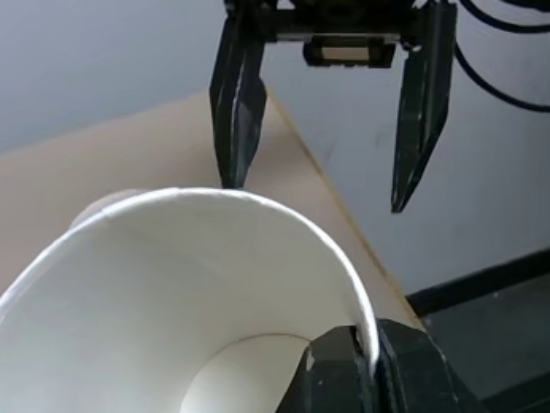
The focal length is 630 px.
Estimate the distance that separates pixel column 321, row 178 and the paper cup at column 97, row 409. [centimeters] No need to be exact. 34 centimetres
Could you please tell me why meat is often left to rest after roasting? Resting helps the meat keep more of its juices when it is sliced.
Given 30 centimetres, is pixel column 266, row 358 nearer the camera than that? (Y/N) Y
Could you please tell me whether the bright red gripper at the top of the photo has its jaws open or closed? Open, but it's black, not red.
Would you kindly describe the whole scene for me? A large white cup fills the lower left of the view, with a dark gripper finger reaching inside it and another outside its wall. A second dark gripper with two pointed jaws hangs at the top, near some black cables. Behind them are a beige tabletop and a plain grey surface.
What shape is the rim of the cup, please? Round
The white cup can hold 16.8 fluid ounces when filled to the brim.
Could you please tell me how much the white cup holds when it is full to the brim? The white cup holds 16.8 fluid ounces when filled to the brim.
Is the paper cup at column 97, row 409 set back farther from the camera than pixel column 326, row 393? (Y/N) Y
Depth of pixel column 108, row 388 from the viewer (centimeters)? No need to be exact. 13 centimetres
